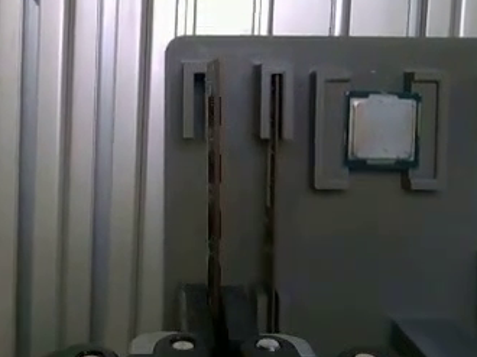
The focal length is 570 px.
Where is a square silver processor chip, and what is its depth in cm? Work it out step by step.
Position in the image: (380, 119)
Edges: (381, 166), (383, 92)
Size in the image = √((383 - 381)² + (166 - 92)²) = 74 px
True size ≈ 3.5 cm
Depth = focal length × true size / size in the image = 570 × 3.5 / 74 = 27.0 cm
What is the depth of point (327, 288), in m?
0.289
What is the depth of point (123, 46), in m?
0.290
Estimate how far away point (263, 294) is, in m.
0.284
